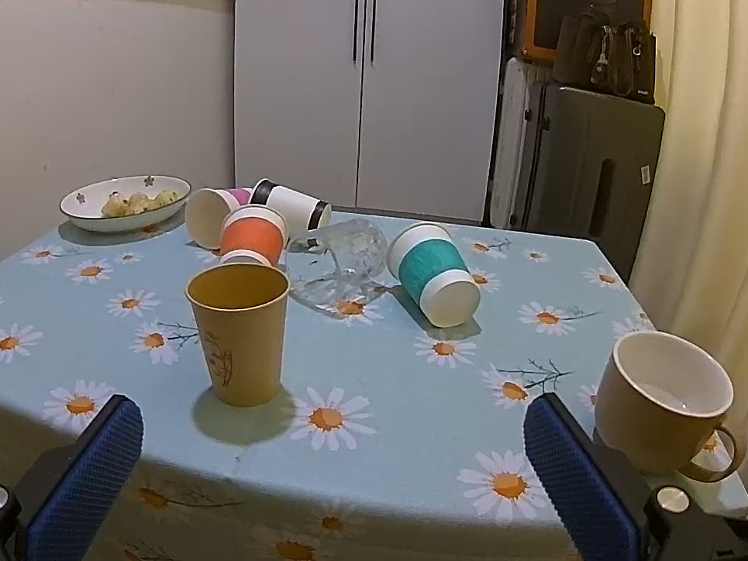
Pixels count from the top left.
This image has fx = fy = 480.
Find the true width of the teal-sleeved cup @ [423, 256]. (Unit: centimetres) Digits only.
6.1
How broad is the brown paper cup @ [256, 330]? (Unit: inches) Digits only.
2.2
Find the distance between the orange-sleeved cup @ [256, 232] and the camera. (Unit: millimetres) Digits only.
475
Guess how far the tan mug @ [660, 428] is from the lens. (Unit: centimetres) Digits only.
23.1
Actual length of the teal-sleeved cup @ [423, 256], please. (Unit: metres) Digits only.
0.108
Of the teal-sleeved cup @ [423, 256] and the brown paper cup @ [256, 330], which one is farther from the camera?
teal-sleeved cup
